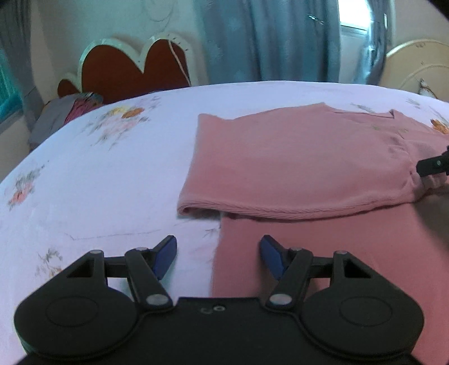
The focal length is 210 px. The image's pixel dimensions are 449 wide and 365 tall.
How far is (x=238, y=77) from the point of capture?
113.1cm

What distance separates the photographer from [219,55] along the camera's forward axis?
1055 mm

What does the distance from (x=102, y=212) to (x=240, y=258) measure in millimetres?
160

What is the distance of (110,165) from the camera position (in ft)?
0.911

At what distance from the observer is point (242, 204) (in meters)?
0.170

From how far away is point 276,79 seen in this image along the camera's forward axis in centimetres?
112.2

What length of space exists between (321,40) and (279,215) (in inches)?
49.32

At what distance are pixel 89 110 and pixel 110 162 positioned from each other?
1.266m

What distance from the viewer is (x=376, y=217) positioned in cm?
14.5

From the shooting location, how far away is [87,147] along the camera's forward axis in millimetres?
337

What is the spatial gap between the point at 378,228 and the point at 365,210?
0.022 m

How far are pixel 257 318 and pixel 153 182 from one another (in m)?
0.204

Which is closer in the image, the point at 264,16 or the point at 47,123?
the point at 264,16

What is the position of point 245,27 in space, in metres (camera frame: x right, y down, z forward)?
(0.139, -0.922, 0.906)

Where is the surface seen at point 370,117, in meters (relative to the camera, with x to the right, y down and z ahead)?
(0.286, -0.139, 0.303)

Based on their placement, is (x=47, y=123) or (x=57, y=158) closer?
(x=57, y=158)

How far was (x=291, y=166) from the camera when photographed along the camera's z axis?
20.8 cm

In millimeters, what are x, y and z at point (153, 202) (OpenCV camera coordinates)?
(-69, 11, 207)

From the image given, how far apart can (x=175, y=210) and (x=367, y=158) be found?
21.9 centimetres

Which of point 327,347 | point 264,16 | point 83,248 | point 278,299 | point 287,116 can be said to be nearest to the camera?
point 327,347

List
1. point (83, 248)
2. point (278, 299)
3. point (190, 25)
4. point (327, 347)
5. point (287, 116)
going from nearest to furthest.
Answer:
point (327, 347) < point (278, 299) < point (83, 248) < point (287, 116) < point (190, 25)

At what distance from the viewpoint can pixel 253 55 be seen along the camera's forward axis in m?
1.038

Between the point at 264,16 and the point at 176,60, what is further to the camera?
the point at 176,60
